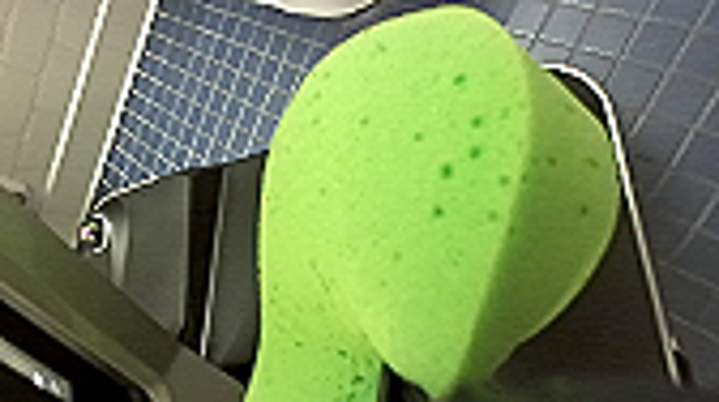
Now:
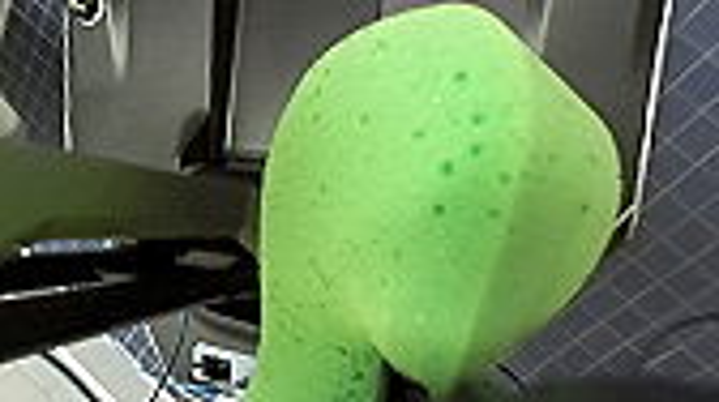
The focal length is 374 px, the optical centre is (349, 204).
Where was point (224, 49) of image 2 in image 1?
[201, 260]
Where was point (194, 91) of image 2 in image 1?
[171, 305]
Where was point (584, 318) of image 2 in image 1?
out of view
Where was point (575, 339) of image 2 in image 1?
out of view
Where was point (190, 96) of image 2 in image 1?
[168, 310]
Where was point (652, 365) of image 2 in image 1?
out of view
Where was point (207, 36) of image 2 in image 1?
[183, 252]
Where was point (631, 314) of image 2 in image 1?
out of view
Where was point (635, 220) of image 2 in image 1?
out of view
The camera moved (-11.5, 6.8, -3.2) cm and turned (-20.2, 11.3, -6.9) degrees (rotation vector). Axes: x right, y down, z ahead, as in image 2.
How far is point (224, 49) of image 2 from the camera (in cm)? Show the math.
Same point in image 1: (201, 260)
Lens distortion: small
Corrected for the turn = (201, 260) rotated by (20.2, -11.3, 6.9) degrees = (105, 100)
Shift in x = 105 − 224 = -119 px
Pixels from centre = 105 − 349 = -244 px
Depth = (focal length × move right − pixels from centre × move ahead) / shift = (374 × (-11.5) − (-244) × (-3.2)) / (-119) = (-4301 − 780.8) / (-119) = -5081.8 / (-119) = 42.7 cm
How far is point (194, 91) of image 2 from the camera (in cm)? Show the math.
Same point in image 1: (171, 305)
Lens distortion: small
Corrected for the turn = (171, 305) rotated by (20.2, -11.3, 6.9) degrees = (71, 146)
Shift in x = 71 − 194 = -123 px
Pixels from centre = 71 − 349 = -278 px
Depth = (focal length × move right − pixels from centre × move ahead) / shift = (374 × (-11.5) − (-278) × (-3.2)) / (-123) = (-4301 − 889.6) / (-123) = -5190.6 / (-123) = 42.2 cm
